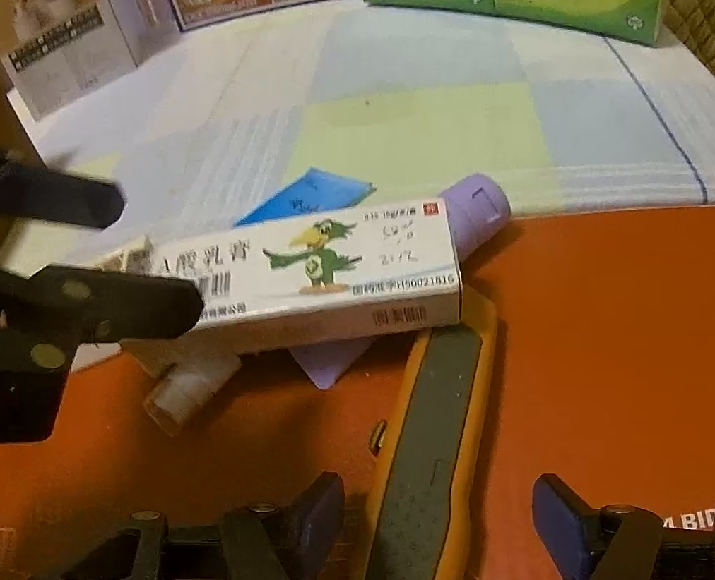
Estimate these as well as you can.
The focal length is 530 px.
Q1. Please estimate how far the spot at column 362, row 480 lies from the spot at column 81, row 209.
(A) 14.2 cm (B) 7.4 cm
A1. A

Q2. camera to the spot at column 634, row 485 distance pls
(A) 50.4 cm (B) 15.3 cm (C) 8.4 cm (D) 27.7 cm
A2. B

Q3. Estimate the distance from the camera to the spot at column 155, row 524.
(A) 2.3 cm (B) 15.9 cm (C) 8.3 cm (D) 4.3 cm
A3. C

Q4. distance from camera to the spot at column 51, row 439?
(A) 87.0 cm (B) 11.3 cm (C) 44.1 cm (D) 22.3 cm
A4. D

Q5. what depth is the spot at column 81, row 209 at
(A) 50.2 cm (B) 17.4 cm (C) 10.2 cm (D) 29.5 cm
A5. B

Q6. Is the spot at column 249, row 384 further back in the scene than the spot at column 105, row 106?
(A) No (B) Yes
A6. A

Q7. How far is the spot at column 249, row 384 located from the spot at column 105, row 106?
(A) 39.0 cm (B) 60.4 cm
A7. A

